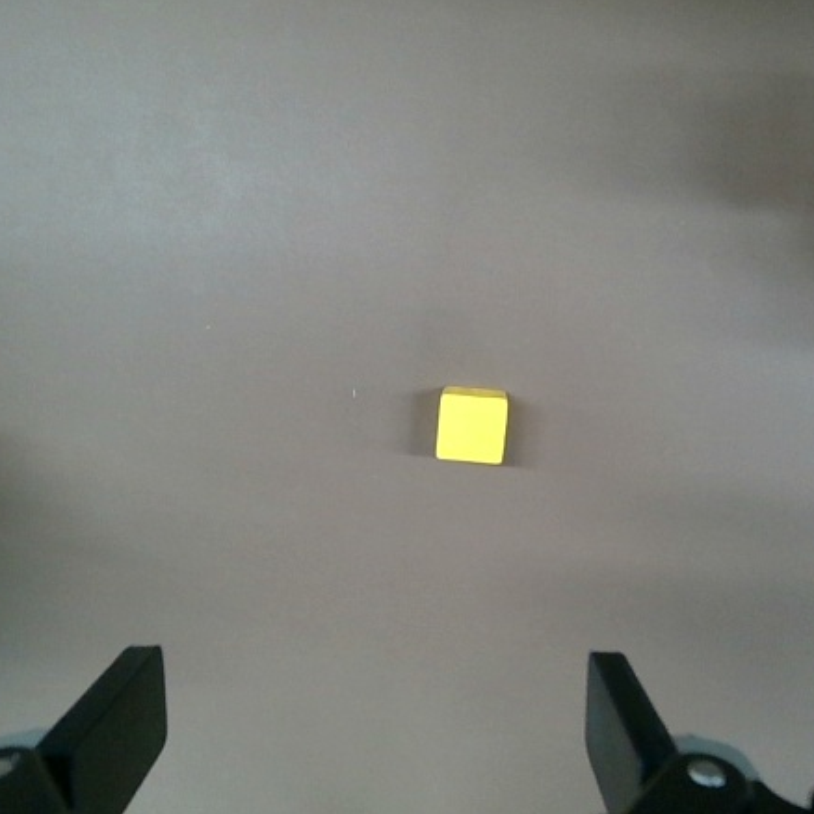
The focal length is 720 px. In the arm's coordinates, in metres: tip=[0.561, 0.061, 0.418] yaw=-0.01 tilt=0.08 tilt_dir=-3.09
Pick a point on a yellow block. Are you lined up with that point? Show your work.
Yellow block: pixel (472, 415)
Spot straight below the gripper: (452, 427)
Offset right in the picture ≈ 0.015 m
Offset up in the picture ≈ 0.009 m
Picture right, in the arm's axes = (cos(yaw), sin(yaw)) = (cos(-0.01), sin(-0.01)) = (1.000, -0.010)
Picture up, in the arm's axes = (-sin(yaw), cos(yaw)) = (0.010, 1.000)
Move = offset right × picture right + offset up × picture up = 0.015 × (1.000, -0.010) + 0.009 × (0.010, 1.000) = (0.015, 0.009) m
Goal = tip + move = (0.561, 0.061) + (0.015, 0.009) = (0.576, 0.070) m
Length of the move = √(0.015² + 0.009²) = 0.017 m
Lined up (within 0.02 m)? 0.017 < 0.02, so yes
